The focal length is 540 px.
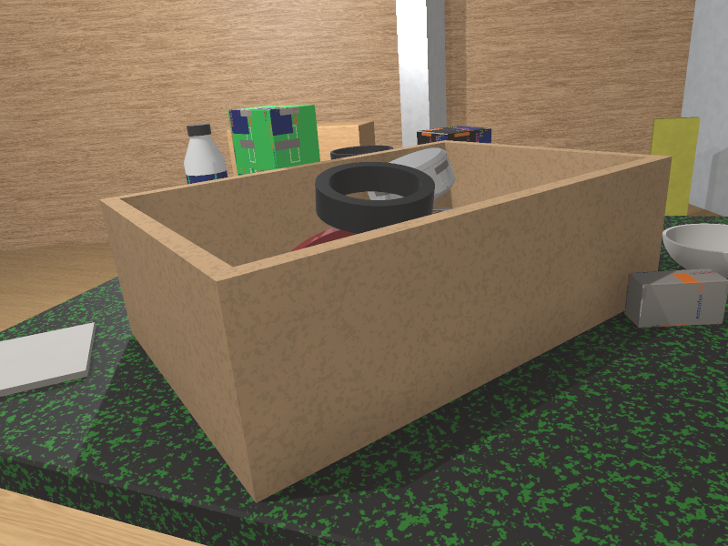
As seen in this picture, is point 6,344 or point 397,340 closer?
point 397,340

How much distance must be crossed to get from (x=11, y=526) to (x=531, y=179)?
1526mm

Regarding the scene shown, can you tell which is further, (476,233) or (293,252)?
(476,233)

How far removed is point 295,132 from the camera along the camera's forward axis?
59.4 centimetres

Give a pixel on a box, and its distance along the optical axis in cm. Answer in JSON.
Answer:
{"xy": [676, 298], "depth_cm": 40.4}

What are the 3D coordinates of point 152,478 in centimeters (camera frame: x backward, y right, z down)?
(-29.3, -11.6, 11.2)

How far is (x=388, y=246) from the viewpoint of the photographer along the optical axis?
11.00 inches

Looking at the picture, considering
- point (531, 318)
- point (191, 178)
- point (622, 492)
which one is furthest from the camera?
point (191, 178)

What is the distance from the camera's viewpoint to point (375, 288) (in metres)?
0.282

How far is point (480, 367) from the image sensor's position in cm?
35.0

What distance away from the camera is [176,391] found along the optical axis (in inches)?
14.64

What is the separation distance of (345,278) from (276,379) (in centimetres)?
6.0

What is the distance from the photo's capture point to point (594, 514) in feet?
0.814

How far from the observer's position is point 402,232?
28.3 cm

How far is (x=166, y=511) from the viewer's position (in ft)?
0.932

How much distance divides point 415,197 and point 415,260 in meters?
0.129

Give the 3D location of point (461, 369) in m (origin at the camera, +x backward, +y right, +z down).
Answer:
(-0.339, 0.062, 0.061)

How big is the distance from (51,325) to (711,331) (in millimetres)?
562
